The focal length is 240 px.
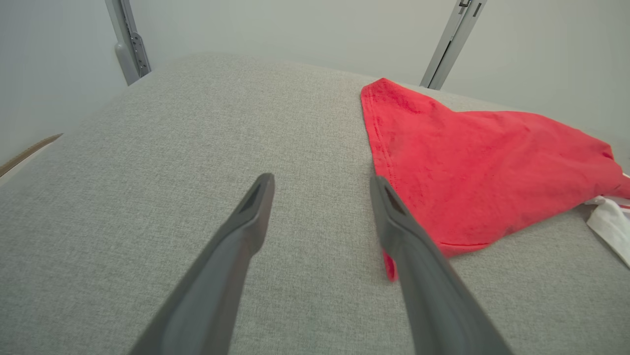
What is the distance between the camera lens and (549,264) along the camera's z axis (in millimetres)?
211

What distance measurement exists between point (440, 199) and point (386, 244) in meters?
0.159

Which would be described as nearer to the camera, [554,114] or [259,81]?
[259,81]

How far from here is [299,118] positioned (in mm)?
303

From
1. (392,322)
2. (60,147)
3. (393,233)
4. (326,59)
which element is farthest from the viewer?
(326,59)

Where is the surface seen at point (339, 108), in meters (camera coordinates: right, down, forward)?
(0.034, -0.085, 0.333)

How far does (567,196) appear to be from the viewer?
0.222m

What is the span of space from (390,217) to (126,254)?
0.630ft

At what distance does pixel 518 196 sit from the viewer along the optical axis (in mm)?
216

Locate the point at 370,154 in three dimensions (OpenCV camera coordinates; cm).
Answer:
(6.3, -1.7, 27.3)

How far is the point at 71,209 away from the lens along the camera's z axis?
0.185 metres

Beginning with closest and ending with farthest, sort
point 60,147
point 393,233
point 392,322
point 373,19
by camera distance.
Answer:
point 393,233 < point 392,322 < point 60,147 < point 373,19

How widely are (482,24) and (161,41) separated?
3.321 feet

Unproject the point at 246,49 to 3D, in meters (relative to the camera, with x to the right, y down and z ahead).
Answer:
(-0.224, -0.394, 0.779)

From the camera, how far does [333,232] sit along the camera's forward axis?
0.203 m

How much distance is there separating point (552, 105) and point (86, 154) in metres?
1.204

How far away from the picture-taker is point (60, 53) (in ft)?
1.627

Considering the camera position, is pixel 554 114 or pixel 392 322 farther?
pixel 554 114

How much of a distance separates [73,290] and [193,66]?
34.6cm

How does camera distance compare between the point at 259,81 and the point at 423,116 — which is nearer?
the point at 423,116

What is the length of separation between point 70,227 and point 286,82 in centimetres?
30.3

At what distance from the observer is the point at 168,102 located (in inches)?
11.86

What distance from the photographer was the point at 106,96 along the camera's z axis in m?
0.639
